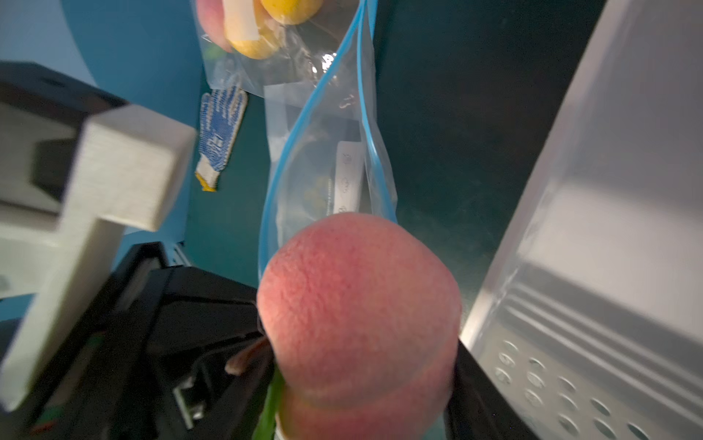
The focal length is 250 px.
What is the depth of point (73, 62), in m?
0.42
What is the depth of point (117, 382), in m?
0.08
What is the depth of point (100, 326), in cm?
9.3
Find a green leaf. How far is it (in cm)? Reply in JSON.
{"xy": [269, 414], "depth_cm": 7.3}
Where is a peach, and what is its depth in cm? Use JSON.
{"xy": [360, 303], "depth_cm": 6.9}
